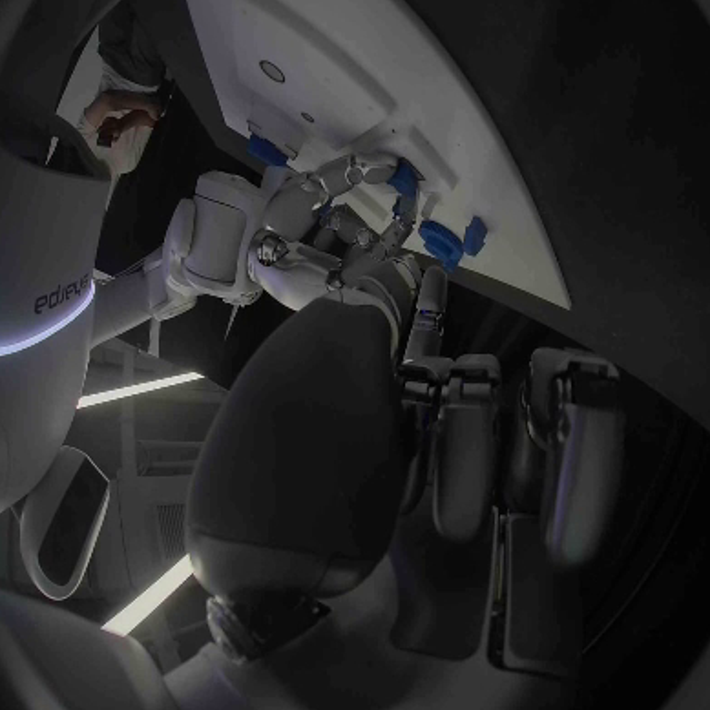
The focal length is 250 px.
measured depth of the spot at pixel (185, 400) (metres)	2.364
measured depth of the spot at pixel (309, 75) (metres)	0.117
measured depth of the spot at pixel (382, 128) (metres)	0.151
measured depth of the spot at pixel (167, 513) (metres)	1.697
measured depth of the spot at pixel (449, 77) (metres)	0.080
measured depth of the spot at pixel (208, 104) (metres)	0.268
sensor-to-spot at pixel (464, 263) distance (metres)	0.311
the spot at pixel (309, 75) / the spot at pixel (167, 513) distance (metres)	2.631
